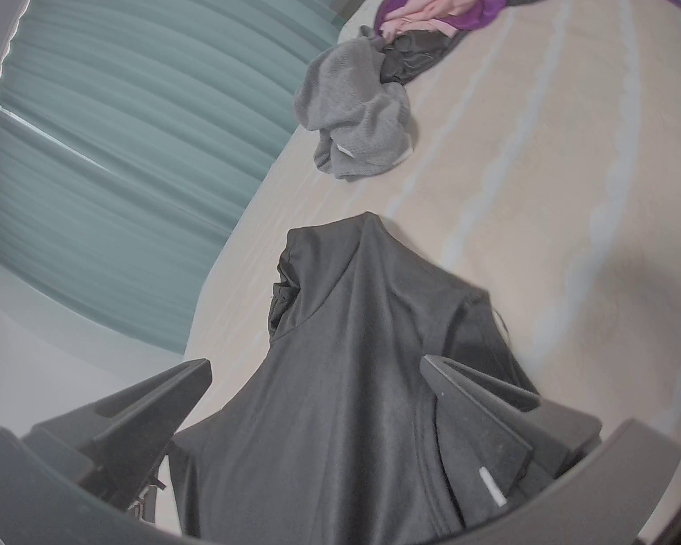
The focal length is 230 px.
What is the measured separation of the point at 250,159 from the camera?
1.244 metres

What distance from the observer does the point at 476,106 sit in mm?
160

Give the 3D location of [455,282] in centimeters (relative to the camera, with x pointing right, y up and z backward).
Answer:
(6.9, -0.7, -13.2)

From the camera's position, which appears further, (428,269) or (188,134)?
(188,134)

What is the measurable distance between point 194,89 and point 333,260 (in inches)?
57.24

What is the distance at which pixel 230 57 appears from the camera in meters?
0.847

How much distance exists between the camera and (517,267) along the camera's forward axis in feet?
0.355

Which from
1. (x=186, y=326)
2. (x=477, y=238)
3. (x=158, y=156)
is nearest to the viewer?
(x=477, y=238)

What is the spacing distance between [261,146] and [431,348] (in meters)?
1.465

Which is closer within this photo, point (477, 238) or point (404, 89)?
point (477, 238)

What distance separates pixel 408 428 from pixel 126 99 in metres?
1.790

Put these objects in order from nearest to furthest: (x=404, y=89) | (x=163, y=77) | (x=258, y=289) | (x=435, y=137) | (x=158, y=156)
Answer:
(x=435, y=137) → (x=404, y=89) → (x=258, y=289) → (x=163, y=77) → (x=158, y=156)

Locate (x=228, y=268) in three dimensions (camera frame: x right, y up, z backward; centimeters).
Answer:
(-38.4, 0.7, -72.8)

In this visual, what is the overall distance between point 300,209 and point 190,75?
4.330ft

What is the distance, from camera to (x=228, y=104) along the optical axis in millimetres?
1007

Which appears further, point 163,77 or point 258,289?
point 163,77

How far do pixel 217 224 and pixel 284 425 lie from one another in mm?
1540

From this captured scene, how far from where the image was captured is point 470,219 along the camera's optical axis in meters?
0.140

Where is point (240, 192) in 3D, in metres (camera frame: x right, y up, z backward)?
(-0.654, 0.522, -1.345)

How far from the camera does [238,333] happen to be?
0.389 metres

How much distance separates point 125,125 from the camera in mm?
823

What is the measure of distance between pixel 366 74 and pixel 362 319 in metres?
0.308

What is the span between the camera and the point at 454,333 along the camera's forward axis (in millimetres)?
121
